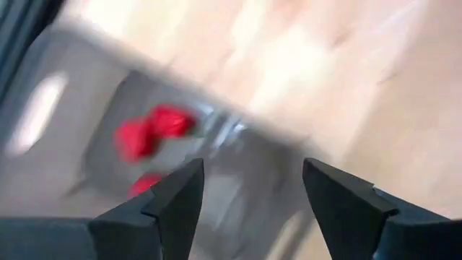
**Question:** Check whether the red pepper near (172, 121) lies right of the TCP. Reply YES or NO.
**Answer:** NO.

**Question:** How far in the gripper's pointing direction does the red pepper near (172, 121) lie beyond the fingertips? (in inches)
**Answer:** 2.6 in.

